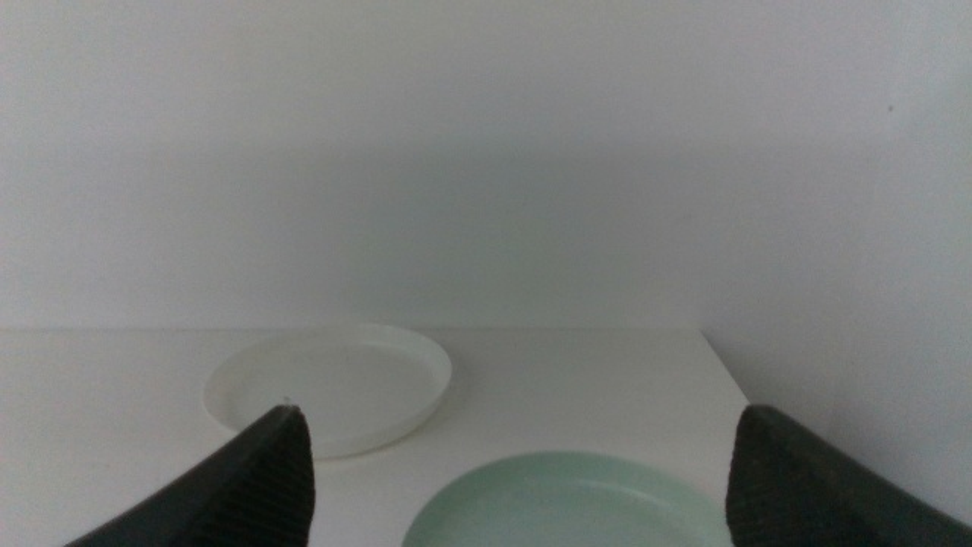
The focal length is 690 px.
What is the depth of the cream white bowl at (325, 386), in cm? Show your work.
True span ≈ 18.2 cm
Opposite edges: (206, 410), (451, 375)
Span in the image = √((451 - 206)² + (410 - 375)²) = 247 px
Depth = focal length × true span / span in the image = 690 × 18.2 / 247 = 50.8 cm
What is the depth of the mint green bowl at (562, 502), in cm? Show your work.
True span ≈ 16.8 cm
Opposite edges: (432, 499), (710, 499)
Span in the image = 710 - 432 = 278 px
Depth = focal length × true span / span in the image = 690 × 16.8 / 278 = 41.7 cm
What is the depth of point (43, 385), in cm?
52.6
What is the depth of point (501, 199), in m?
0.631
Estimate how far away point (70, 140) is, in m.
0.598
